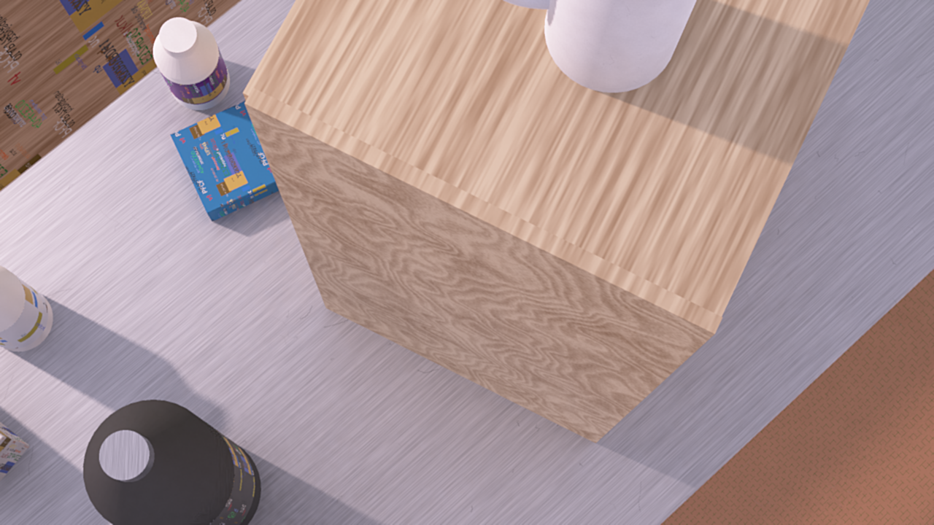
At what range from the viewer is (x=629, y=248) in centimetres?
66.9

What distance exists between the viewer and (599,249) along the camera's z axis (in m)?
0.67

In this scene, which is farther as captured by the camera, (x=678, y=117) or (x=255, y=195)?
(x=255, y=195)

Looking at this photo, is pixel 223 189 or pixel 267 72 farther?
pixel 223 189

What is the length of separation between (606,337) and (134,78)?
139.9 cm

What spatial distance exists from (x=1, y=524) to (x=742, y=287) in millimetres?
645

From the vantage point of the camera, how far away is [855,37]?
4.082ft

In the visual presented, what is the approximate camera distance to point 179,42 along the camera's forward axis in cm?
111.7

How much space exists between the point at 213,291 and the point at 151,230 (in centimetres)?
7.7

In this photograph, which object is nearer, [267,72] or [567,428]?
[267,72]

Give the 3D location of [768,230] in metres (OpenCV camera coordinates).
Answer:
(0.260, -0.027, 1.202)

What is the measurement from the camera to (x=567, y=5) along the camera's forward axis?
0.62 m

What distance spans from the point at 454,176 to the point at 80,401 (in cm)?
59.6

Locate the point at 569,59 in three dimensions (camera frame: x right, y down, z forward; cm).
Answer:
(4.9, -9.7, 66.8)

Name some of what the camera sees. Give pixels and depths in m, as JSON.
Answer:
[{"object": "bottle", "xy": [191, 63], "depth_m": 1.134}]

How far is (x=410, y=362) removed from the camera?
1.17m

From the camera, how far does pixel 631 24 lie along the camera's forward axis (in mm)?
604

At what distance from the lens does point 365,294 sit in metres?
1.02
